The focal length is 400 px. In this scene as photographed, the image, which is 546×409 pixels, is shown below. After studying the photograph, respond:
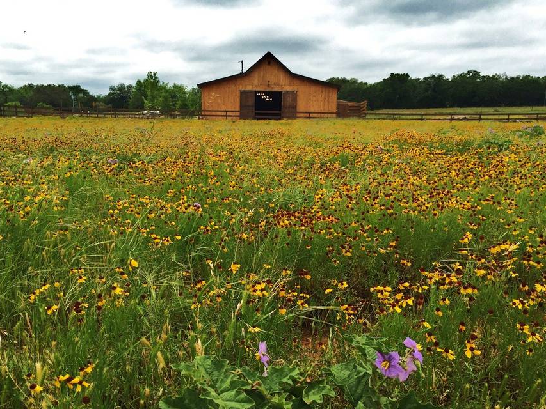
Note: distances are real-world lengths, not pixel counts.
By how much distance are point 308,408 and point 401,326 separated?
99 cm

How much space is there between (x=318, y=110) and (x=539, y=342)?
33670 millimetres

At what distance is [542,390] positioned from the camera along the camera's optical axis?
2.08 m

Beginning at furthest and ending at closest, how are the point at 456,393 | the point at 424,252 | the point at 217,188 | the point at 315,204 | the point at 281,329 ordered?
the point at 217,188 > the point at 315,204 > the point at 424,252 > the point at 281,329 > the point at 456,393

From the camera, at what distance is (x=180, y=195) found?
5.20 m

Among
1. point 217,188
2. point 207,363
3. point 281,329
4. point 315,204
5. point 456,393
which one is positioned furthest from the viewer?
point 217,188

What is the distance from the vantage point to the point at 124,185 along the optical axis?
19.4 feet

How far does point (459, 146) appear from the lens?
11.0 meters

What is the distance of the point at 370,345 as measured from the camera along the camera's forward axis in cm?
180

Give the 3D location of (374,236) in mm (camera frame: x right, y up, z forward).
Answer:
(976, -310, 3863)

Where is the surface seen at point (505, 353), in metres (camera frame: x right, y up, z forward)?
(1.32, -0.85, 2.30)

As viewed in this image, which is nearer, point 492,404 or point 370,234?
point 492,404

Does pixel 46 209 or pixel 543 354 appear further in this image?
pixel 46 209

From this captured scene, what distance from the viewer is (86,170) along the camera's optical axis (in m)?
6.56

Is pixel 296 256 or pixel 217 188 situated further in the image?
pixel 217 188

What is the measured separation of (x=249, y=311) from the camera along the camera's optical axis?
237cm

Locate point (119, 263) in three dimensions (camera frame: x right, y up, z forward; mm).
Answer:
(-1212, -467, 3117)

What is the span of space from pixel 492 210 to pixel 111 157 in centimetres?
690

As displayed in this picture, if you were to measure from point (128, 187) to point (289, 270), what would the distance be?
10.9 feet

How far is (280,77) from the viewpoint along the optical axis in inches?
1321

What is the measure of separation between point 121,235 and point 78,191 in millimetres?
1454

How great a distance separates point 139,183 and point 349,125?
1831cm

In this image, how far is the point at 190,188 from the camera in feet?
17.2
